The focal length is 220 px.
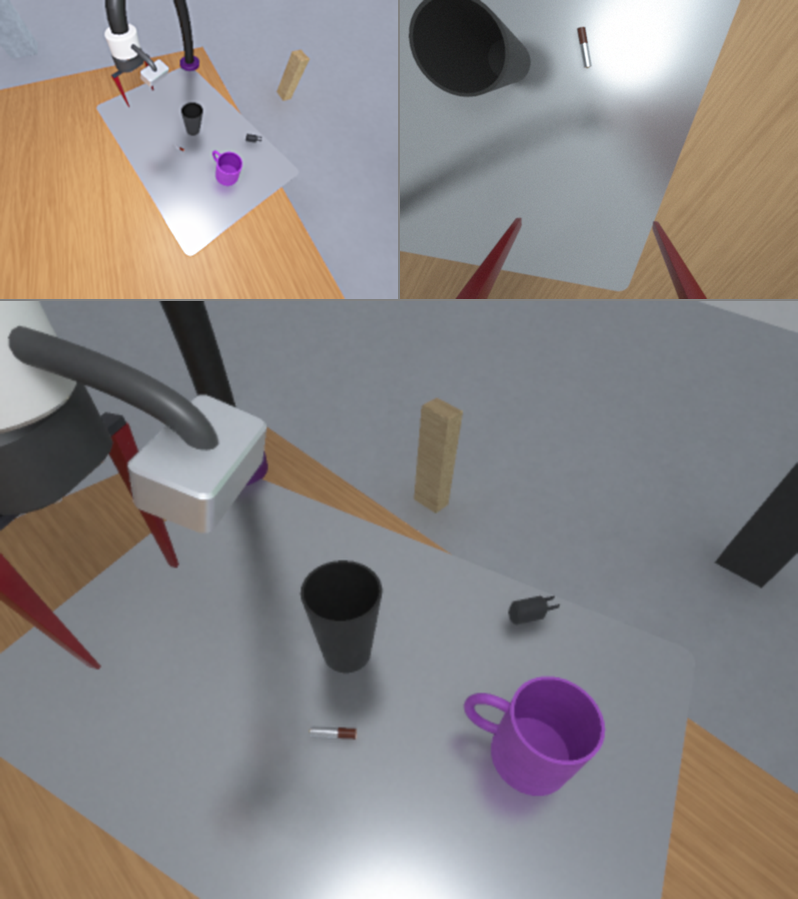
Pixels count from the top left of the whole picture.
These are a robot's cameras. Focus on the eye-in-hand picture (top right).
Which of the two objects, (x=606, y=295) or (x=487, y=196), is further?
(x=606, y=295)

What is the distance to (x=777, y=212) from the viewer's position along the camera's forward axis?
35.3 centimetres

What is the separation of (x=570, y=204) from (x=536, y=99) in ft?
0.520

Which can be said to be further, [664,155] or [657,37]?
[664,155]

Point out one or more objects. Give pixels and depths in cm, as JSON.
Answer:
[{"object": "battery", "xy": [584, 47], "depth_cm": 26.4}, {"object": "cup", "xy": [465, 47], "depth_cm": 22.8}]

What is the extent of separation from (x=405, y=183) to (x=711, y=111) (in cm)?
43.8

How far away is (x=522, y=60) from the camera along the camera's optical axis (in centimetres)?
22.7

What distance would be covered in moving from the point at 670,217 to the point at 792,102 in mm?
231

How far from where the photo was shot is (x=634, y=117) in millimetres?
301

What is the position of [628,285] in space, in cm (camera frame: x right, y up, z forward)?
(5.2, -23.4, 38.5)

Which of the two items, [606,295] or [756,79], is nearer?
[756,79]

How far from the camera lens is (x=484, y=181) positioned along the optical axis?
32.0 centimetres

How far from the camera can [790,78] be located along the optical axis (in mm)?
295

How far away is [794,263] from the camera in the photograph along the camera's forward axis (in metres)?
0.383

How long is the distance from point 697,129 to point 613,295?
0.314m

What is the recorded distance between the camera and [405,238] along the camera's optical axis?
1.123ft

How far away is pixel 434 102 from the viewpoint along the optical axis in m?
0.287

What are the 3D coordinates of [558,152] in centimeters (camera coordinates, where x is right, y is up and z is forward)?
(-5.7, -0.4, 31.1)
